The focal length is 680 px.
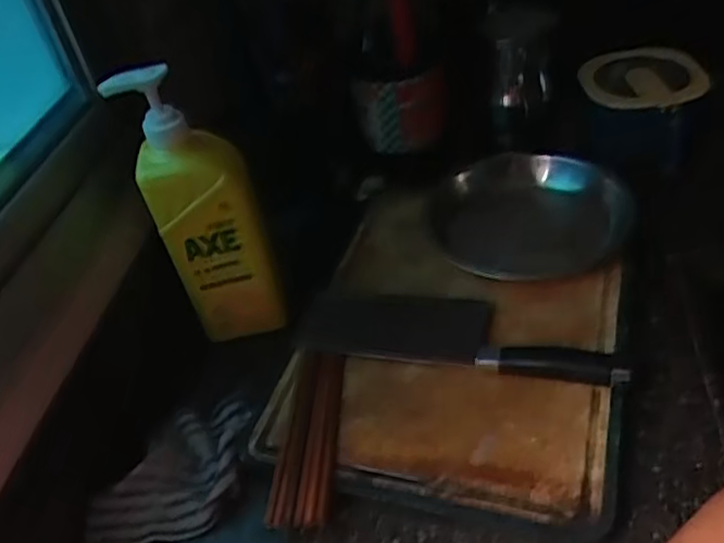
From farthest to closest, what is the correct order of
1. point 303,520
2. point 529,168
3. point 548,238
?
point 529,168 > point 548,238 > point 303,520

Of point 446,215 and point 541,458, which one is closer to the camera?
point 541,458

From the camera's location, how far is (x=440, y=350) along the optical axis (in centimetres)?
65.3

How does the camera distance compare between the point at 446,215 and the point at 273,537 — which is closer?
the point at 273,537

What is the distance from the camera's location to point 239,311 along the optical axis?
2.184ft

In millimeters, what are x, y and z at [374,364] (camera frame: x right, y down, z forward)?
(11, 85, 626)

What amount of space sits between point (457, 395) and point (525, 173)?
0.939ft

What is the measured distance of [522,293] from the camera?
0.648 m

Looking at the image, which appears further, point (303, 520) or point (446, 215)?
point (446, 215)

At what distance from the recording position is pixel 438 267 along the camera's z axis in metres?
0.672

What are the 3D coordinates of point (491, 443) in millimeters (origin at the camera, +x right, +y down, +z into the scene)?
(104, 138, 549)

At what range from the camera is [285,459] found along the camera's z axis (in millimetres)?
564

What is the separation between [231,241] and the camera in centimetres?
61.2

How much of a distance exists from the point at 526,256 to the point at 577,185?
0.124 meters

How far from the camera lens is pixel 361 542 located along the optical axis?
1.706 ft

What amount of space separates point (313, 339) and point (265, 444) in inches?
4.52

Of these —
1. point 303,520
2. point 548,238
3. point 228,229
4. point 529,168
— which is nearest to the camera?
point 303,520

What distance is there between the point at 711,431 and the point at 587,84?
43.3 cm

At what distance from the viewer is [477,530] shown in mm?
509

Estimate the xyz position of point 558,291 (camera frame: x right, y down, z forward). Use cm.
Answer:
(18.5, 1.9, 64.6)

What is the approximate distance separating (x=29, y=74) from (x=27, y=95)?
0.031 meters

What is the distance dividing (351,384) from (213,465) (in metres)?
0.136

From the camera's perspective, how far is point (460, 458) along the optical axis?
0.544m
